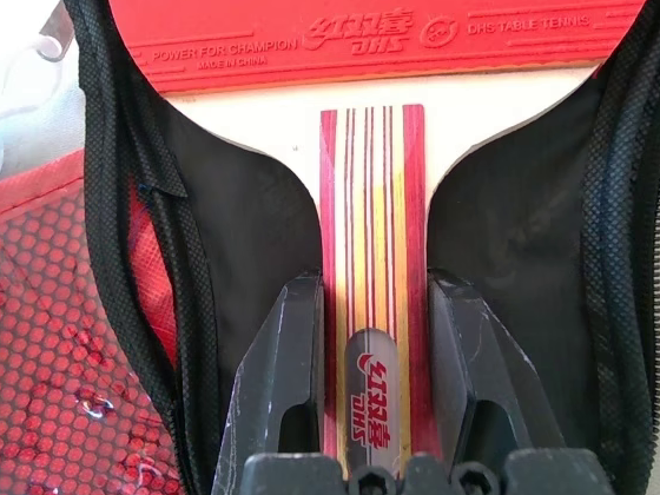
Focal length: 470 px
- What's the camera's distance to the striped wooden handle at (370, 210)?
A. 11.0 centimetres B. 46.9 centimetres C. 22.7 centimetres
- A
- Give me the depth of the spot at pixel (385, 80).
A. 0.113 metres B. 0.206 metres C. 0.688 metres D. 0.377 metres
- A
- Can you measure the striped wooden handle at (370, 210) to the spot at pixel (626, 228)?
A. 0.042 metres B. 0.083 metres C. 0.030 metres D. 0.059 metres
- D
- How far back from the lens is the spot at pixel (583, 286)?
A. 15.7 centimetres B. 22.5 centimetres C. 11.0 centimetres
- C
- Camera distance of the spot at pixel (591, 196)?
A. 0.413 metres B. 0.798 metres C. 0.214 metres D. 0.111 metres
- D
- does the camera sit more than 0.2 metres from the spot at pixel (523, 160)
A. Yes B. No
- B
